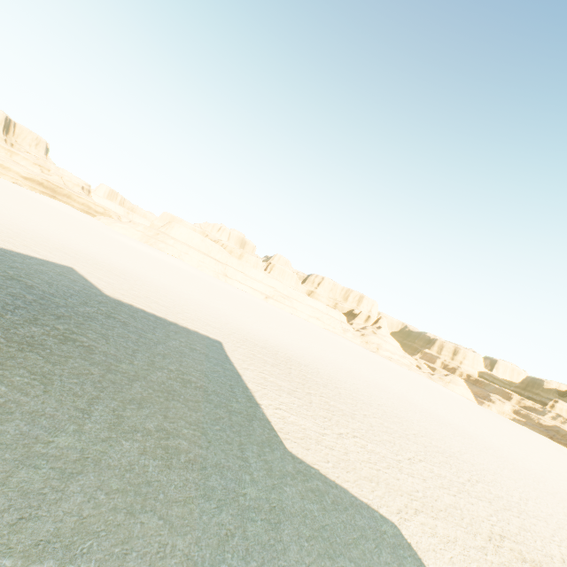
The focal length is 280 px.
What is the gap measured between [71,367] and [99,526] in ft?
15.0

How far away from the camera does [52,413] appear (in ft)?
18.1

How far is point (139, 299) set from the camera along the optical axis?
1741 centimetres

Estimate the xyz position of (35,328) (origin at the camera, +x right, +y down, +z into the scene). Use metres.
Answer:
(-7.27, 1.31, 8.33)

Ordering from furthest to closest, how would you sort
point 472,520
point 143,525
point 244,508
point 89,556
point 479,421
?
1. point 479,421
2. point 472,520
3. point 244,508
4. point 143,525
5. point 89,556

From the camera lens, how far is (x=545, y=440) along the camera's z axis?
6284 centimetres

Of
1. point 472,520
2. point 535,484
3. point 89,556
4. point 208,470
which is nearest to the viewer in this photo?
point 89,556

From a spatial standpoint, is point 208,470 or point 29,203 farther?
point 29,203

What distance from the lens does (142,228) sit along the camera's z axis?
3049 inches

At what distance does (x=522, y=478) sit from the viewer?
18.8 metres

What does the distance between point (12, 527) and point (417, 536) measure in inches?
330

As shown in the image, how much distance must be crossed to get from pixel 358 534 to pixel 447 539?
136 inches

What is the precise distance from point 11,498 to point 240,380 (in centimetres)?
856

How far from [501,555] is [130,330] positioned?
14356mm

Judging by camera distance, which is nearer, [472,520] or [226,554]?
[226,554]

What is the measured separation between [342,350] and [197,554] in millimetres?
48657

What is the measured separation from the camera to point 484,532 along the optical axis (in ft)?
29.8

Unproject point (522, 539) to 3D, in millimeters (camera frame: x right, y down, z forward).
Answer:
(8317, 8903, 9875)

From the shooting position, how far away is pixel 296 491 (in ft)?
21.9

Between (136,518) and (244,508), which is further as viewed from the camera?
(244,508)

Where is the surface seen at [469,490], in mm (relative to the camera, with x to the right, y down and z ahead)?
(7907, 8813, 12078)

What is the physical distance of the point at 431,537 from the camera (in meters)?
7.41

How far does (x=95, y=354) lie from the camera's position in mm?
8445
